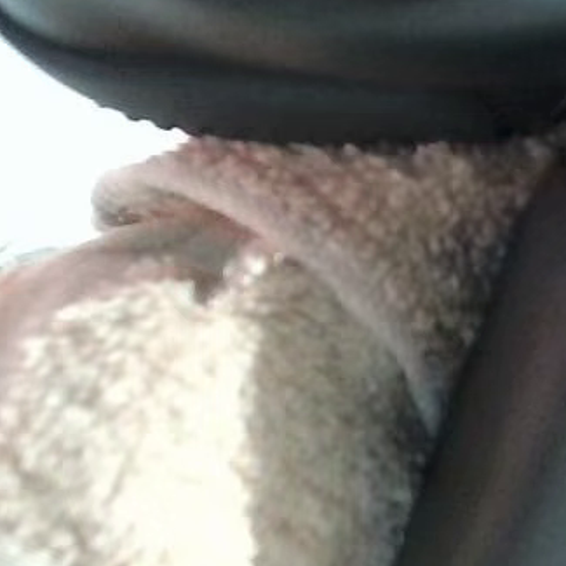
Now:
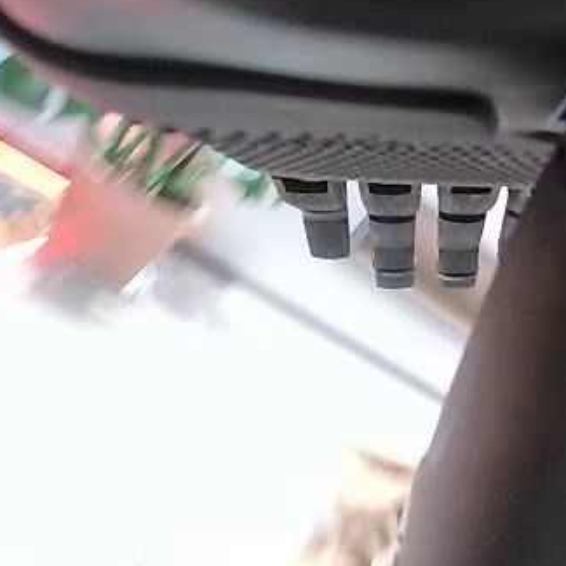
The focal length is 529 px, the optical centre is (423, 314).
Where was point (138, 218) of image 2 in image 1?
out of view
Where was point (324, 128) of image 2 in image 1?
moved
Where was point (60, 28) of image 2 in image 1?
on the gripper
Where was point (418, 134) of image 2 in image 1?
moved
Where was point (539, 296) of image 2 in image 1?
on the gripper
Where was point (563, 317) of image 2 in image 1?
on the gripper
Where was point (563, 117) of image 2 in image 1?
on the gripper
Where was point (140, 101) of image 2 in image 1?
on the gripper
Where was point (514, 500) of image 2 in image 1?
on the gripper
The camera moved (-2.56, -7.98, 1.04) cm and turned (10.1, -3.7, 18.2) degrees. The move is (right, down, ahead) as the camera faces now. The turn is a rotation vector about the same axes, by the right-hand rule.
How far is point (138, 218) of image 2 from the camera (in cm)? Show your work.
Same point in image 1: out of view, so can't triangulate
Depth by eye ≈ 99.4 cm
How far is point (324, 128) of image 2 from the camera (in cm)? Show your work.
Same point in image 1: it moved, so can't triangulate
Depth by eye ≈ 6.4 cm
